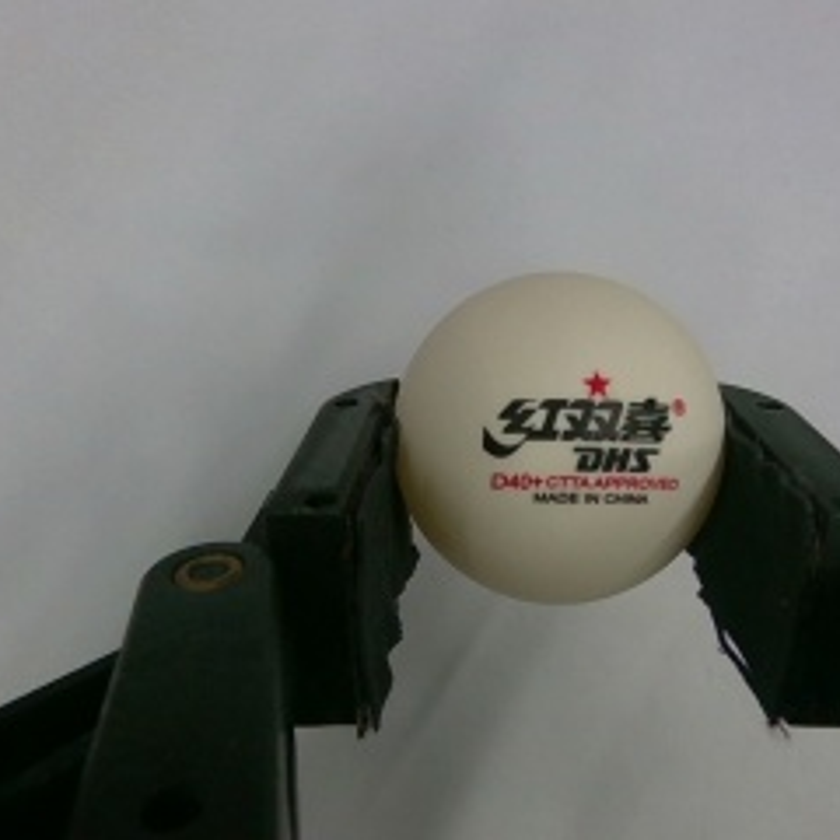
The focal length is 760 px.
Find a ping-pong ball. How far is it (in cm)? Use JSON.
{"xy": [558, 397], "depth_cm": 7.0}
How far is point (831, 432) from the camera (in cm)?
17.0
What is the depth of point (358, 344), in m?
0.171
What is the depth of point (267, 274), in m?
0.174
